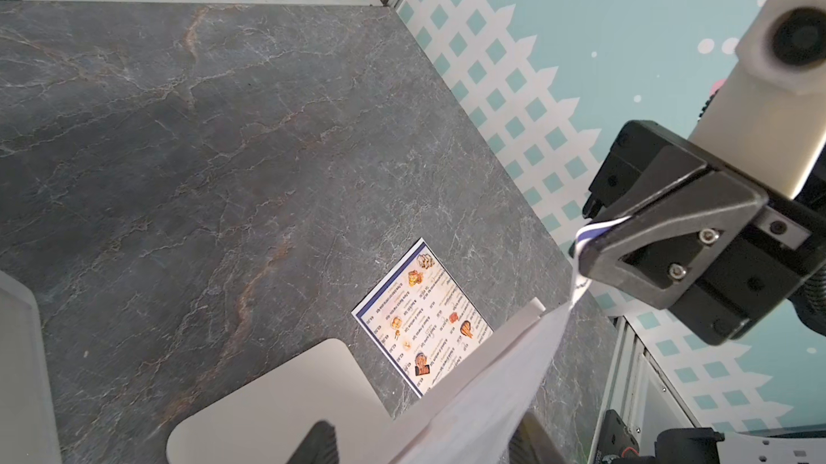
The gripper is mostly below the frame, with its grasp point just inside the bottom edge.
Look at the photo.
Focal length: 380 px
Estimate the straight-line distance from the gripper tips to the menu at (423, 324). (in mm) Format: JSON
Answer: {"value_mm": 338}
